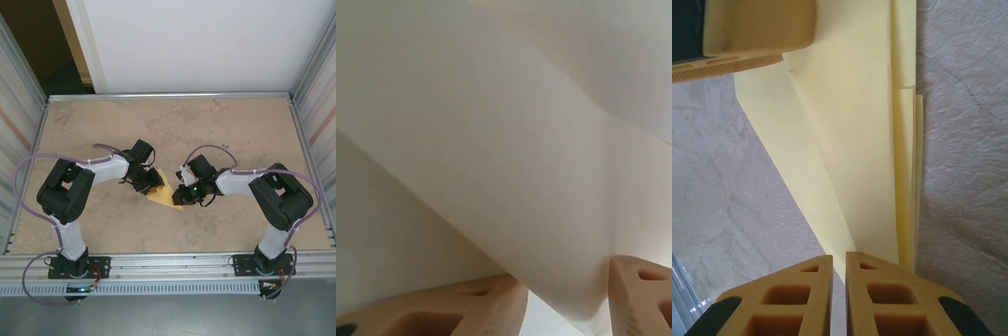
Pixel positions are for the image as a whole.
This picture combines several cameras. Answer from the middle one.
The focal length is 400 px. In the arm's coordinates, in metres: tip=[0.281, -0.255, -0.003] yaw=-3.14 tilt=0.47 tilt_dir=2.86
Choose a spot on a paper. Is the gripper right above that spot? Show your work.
Paper: at (535, 141)
Where the gripper would land: (554, 275)
Offset right in the image ≈ -0.003 m
Offset up in the image ≈ 0.037 m
Image right, in the arm's axes = (cos(yaw), sin(yaw)) = (cos(-3.14), sin(-3.14)) = (-1.000, -0.002)
Image up, in the arm's axes = (-sin(yaw), cos(yaw)) = (0.002, -1.000)
Move = offset right × image right + offset up × image up = -0.003 × (-1.000, -0.002) + 0.037 × (0.002, -1.000) = (0.003, -0.037) m
Goal = tip + move = (0.281, -0.255) + (0.003, -0.037) = (0.284, -0.292) m
Length of the move = √(0.003² + (-0.037)²) = 0.037 m
Lined up (within 0.02 m)? 0.037 ≥ 0.02, so no
